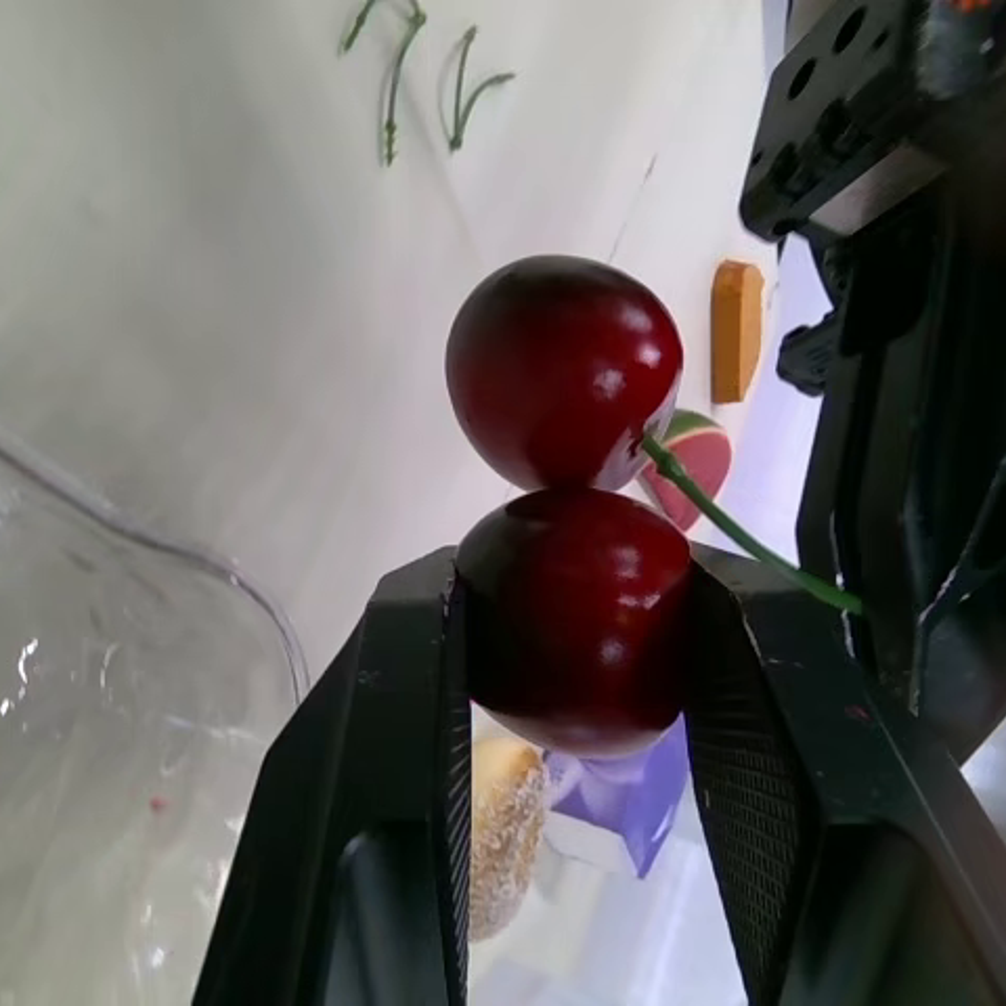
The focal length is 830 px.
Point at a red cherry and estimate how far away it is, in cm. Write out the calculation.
Pixel: (564, 355)
Opposite edges: (447, 373), (678, 373)
Size in the image = 678 − 447 = 231 px
Actual size ≈ 2.8 cm
Distance = focal length × actual size / size in the image = 830 × 2.8 / 231 = 10.1 cm
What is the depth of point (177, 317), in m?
0.201
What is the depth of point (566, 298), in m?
0.093
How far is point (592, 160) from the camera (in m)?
0.396
